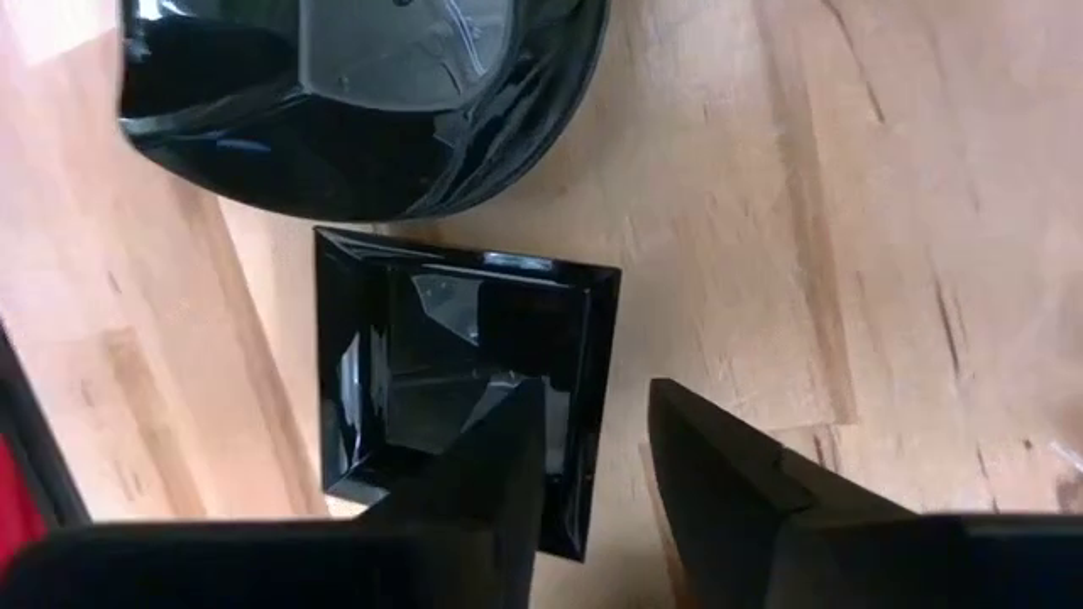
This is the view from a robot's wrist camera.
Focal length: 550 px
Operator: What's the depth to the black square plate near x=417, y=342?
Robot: 123mm.
